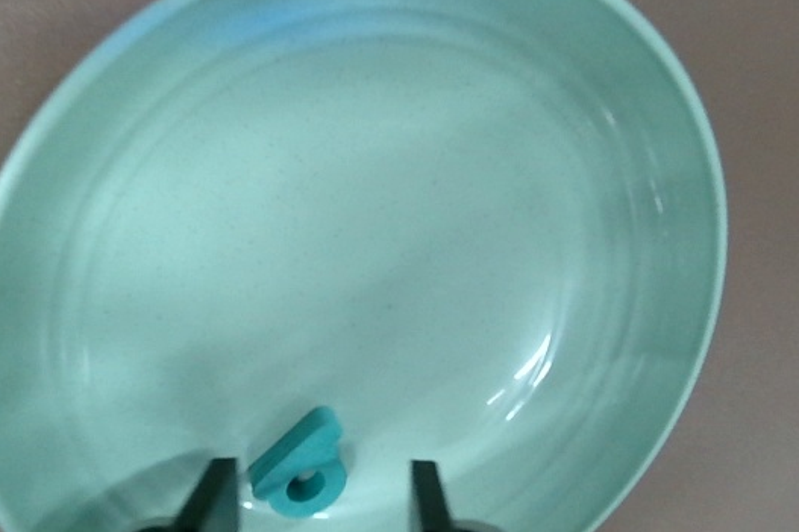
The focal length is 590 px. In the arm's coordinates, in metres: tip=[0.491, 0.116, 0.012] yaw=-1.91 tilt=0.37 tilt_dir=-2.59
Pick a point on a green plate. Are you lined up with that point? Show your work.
Green plate: pixel (387, 175)
Going straight down, the gripper lands at: (321, 476)
Gap right in the image ~ 0.022 m
Gap up in the image ~ 0.086 m
Image right, in the arm's axes = (cos(yaw), sin(yaw)) = (cos(-1.91), sin(-1.91)) = (-0.333, -0.943)
Image up, in the arm's axes = (-sin(yaw), cos(yaw)) = (0.943, -0.333)
Move = gap right * image right + gap up * image up = 0.022 * (-0.333, -0.943) + 0.086 * (0.943, -0.333) = (0.074, -0.049) m
Target = tip + move = (0.491, 0.116) + (0.074, -0.049) = (0.565, 0.067) m
Distance to move = sqrt(0.074**2 + (-0.049)**2) = 0.089 m
Lined up (within 0.02 m)? 0.089 >= 0.02, so no
